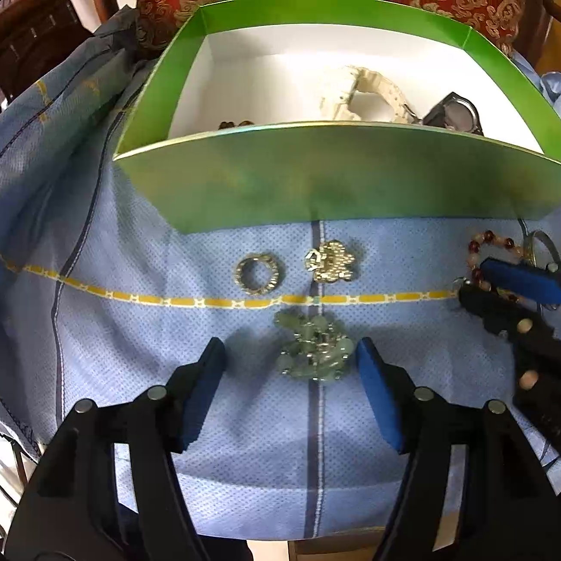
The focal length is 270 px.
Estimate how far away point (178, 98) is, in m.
0.126
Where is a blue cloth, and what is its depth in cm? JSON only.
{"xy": [246, 430], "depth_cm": 10.8}
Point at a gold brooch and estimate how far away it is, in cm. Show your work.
Pixel: (330, 260)
Edge pixels: (304, 265), (355, 258)
Size in pixels = √((355 − 304)² + (265 − 258)²) = 51 px
True size ≈ 2.6 cm
Distance = focal length × true size / size in pixels = 270 × 2.6 / 51 = 13.8 cm
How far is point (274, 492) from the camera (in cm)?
9.3
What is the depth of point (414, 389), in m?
0.077
